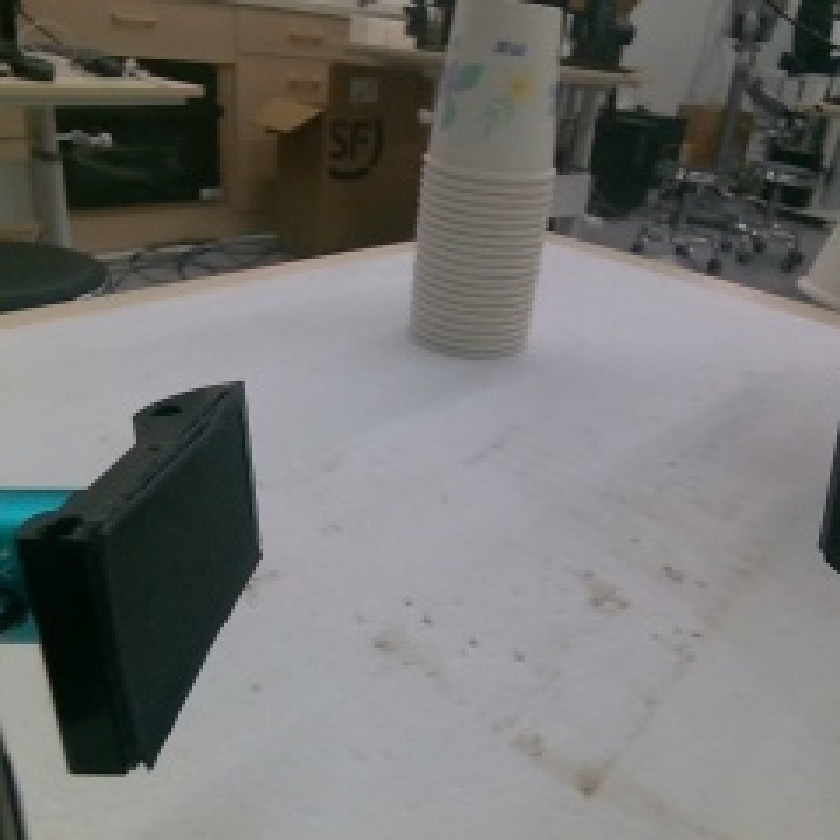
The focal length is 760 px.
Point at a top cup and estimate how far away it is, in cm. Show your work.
Location: (502, 71)
Opposite edges: (442, 82), (554, 88)
Size in pixels = √((554 − 442)² + (88 − 82)²) = 112 px
True size ≈ 5.7 cm
Depth = focal length × true size / size in pixels = 760 × 5.7 / 112 = 38.7 cm
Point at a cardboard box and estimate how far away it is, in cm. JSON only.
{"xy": [351, 141], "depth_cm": 259.7}
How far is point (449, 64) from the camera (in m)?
0.39
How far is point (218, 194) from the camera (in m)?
2.86
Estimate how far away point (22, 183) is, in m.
1.82
